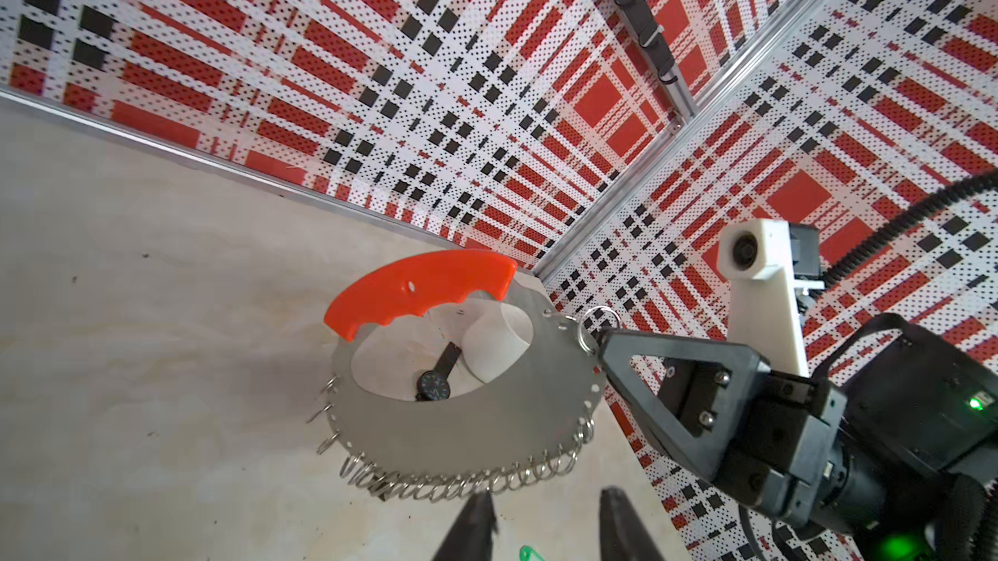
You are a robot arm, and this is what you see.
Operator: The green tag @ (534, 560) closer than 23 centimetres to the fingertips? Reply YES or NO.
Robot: NO
